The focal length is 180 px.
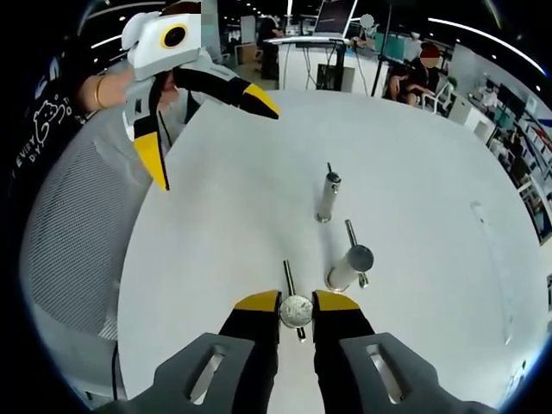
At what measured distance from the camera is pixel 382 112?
0.392 m

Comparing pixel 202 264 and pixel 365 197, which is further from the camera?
pixel 365 197

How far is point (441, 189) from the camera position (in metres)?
0.236

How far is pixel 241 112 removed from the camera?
36.2 centimetres

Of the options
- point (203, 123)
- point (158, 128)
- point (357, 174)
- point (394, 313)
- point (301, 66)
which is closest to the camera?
point (158, 128)

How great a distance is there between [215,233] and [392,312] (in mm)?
208

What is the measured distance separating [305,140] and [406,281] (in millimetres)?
257

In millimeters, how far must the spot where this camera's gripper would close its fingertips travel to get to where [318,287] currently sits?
44

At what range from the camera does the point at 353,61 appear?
52.18 inches

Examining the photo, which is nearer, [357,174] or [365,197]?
[365,197]

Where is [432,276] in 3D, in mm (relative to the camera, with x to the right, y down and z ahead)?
(173, 78, 156)

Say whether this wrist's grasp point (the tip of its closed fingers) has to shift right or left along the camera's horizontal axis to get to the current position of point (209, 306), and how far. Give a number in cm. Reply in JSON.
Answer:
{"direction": "left", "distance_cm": 7.9}

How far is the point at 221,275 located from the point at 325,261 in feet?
0.344

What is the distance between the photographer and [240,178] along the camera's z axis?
0.787 ft

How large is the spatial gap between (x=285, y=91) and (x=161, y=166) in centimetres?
46.5

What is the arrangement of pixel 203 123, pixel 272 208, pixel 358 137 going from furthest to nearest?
pixel 203 123 → pixel 358 137 → pixel 272 208

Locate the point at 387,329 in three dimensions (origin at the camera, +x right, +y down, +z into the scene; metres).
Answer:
(0.098, 0.115, 0.131)

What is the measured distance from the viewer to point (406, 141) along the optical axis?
31.2 centimetres

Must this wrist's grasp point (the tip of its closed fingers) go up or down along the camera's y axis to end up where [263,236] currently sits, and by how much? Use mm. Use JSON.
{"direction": "up", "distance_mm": 34}

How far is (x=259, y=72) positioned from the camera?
3161 millimetres

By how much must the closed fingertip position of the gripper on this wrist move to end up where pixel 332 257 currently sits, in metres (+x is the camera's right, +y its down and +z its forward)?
(0.042, -0.015, 0.052)

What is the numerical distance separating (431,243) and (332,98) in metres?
0.425

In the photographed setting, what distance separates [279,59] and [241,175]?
6.167ft

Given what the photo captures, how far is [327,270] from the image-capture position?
17.0 cm

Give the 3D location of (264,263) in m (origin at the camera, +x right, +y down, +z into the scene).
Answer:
(-0.022, 0.052, 0.174)

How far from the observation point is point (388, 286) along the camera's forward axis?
0.156m
